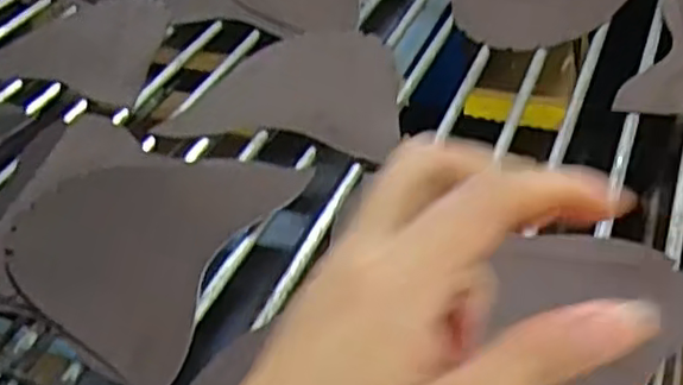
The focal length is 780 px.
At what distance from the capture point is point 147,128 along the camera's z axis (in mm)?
818

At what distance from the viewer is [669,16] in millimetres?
904

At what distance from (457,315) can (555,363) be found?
0.044m

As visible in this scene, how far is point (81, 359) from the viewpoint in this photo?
1.960 ft

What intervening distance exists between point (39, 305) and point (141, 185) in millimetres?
154

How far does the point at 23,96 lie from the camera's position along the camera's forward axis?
0.914 m

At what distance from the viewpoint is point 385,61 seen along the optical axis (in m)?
0.872

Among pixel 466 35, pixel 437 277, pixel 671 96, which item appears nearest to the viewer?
pixel 437 277

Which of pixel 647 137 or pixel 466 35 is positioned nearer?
pixel 647 137

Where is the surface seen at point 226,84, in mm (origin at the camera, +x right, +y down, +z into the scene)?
(-131, -122, 883)

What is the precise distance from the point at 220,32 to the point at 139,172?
29.9cm

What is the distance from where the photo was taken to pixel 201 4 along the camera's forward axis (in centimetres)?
102.2

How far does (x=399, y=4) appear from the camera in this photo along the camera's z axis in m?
1.078

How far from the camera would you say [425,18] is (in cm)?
103.4

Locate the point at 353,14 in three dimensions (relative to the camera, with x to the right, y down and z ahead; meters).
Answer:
(0.015, -0.219, 0.958)

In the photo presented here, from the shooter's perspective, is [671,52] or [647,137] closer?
[647,137]

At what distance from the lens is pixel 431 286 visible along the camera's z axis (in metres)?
0.198

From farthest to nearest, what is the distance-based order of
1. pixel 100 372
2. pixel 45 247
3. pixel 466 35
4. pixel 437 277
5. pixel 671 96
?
pixel 466 35 → pixel 671 96 → pixel 45 247 → pixel 100 372 → pixel 437 277

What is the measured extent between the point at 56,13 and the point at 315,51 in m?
0.397

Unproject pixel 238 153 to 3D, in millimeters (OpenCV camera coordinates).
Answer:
(-104, -39, 781)

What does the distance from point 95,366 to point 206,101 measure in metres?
0.359

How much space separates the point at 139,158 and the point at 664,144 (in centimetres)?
50.8
